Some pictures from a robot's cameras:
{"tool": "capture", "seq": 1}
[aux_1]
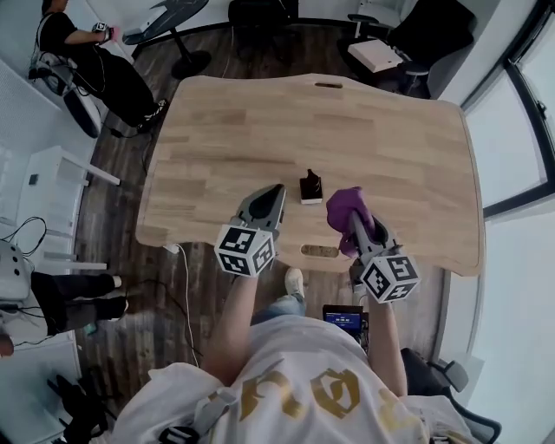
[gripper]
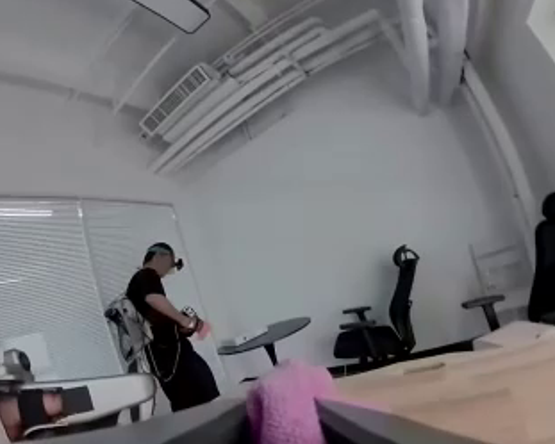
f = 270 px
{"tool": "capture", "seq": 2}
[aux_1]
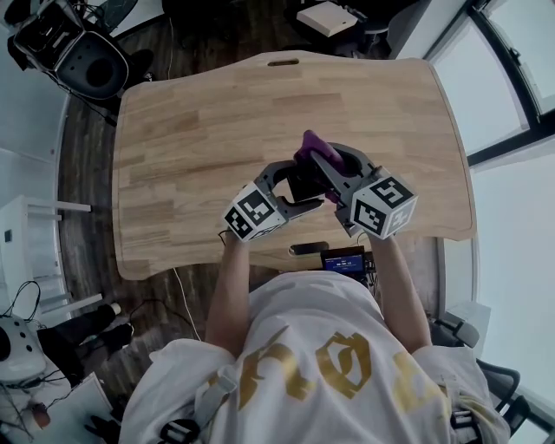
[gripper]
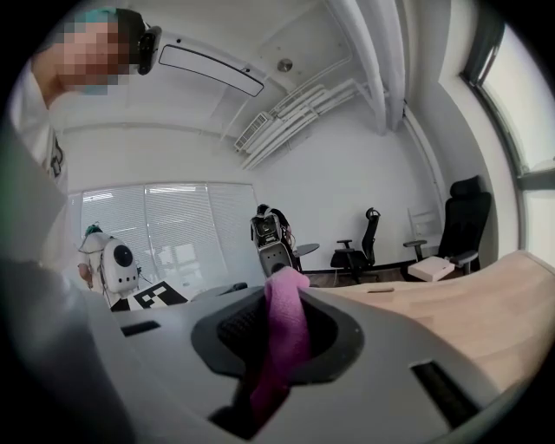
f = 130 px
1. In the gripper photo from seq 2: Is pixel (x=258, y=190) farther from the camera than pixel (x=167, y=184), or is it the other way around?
pixel (x=258, y=190)
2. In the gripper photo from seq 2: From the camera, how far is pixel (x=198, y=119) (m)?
1.9
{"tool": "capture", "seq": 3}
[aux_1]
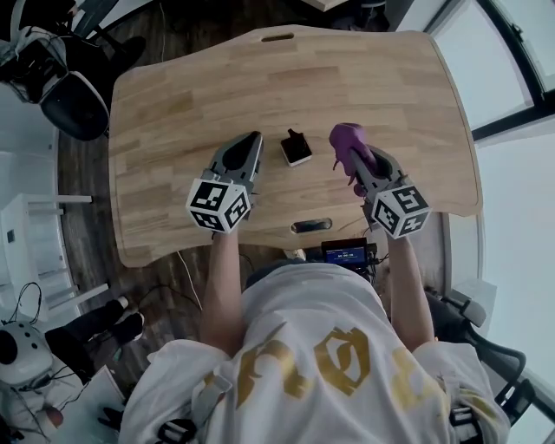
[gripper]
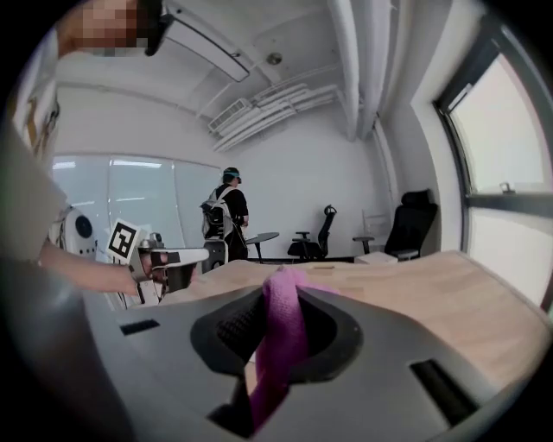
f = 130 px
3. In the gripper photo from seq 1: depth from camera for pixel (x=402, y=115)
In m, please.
2.2
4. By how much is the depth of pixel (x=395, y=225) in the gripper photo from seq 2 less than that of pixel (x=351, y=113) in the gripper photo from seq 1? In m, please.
0.9
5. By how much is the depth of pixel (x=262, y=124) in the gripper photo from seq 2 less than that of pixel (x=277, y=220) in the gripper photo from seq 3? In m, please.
0.6
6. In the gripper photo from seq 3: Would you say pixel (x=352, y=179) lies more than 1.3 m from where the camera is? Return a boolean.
True
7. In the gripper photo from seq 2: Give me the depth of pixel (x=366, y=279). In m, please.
1.6
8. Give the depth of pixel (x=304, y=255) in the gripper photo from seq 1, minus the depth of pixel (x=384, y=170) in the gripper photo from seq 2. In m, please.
1.0
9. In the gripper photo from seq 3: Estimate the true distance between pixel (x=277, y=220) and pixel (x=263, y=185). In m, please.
0.8
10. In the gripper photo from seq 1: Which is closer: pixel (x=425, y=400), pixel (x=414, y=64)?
pixel (x=425, y=400)
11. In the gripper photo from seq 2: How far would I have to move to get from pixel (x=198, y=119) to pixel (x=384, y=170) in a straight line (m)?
3.3
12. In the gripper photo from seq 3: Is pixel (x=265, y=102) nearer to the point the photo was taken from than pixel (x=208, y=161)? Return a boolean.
True
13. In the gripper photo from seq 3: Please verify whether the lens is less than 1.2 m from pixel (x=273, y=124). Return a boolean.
False
